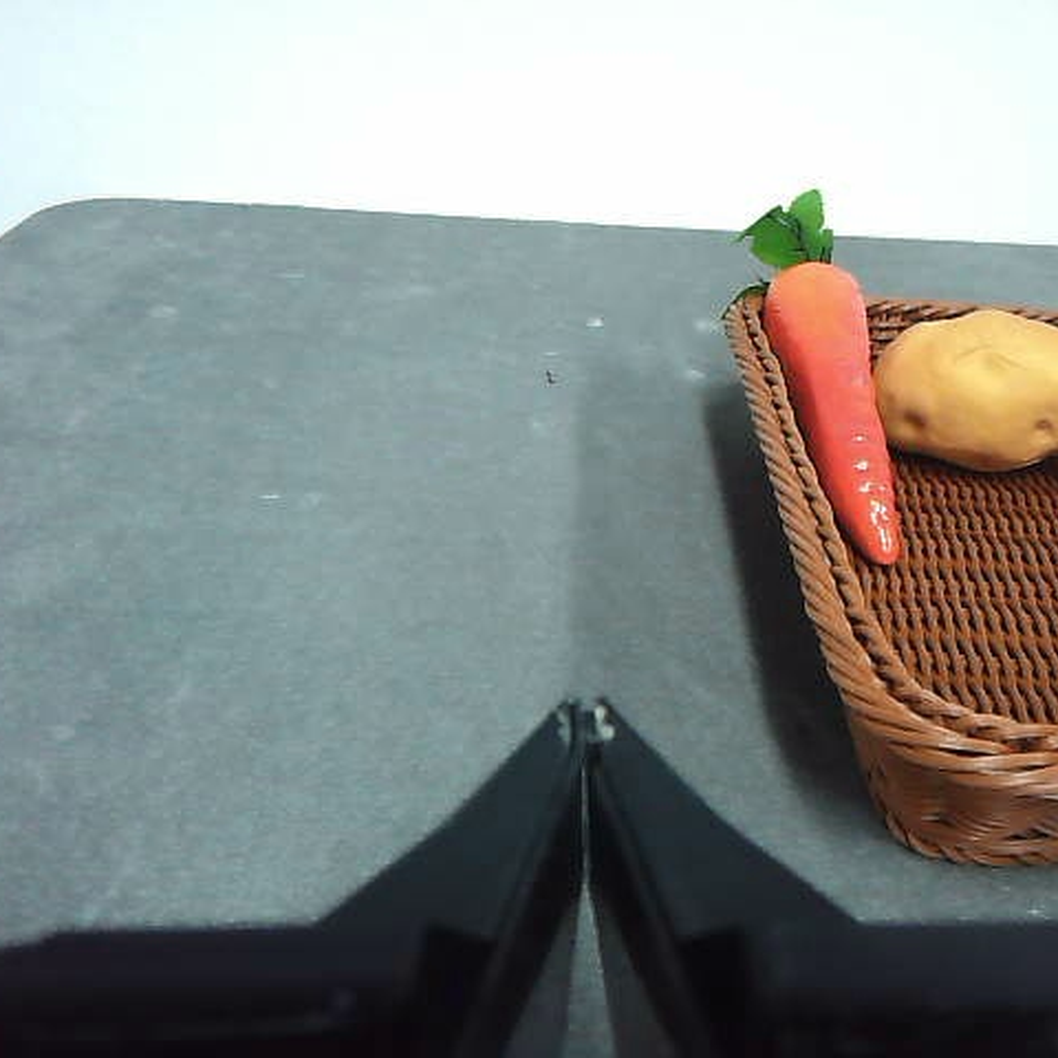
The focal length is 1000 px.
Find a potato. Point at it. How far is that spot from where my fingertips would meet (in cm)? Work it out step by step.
Where the fingertips would meet: at (584, 732), depth ≈ 13.3 cm
Potato: at (981, 391), depth ≈ 38.3 cm
Ahead = object depth - fingertip depth = 38.3 - 13.3 = 25.0 cm
Right of the fingertips ≈ 15.1 cm
Down from the fingertips ≈ -8.0 cm
Total distance = sqrt(ahead^2 + right^2 + down^2) = sqrt(25.0^2 + 15.1^2 + (-8.0)^2) = 30.3 cm
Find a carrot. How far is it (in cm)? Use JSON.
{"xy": [816, 314], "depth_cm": 39.7}
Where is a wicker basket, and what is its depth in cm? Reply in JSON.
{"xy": [1056, 671], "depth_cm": 31.5}
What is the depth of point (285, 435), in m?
0.43
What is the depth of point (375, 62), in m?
0.68
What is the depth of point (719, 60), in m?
0.69
